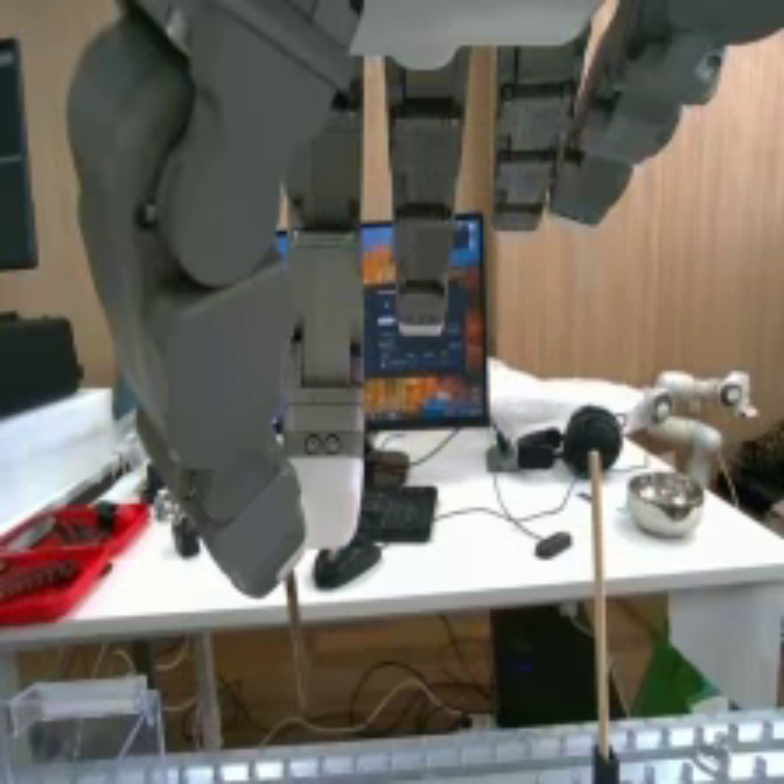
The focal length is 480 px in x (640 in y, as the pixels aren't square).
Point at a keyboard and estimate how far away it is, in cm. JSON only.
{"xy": [390, 516], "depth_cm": 80.9}
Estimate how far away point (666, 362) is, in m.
2.584
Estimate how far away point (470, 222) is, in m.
0.958
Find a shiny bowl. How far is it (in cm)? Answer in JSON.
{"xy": [666, 505], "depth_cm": 71.9}
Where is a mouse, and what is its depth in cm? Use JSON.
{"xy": [334, 568], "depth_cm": 65.6}
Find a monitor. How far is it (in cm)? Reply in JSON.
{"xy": [19, 229], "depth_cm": 90.0}
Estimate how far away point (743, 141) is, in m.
2.497
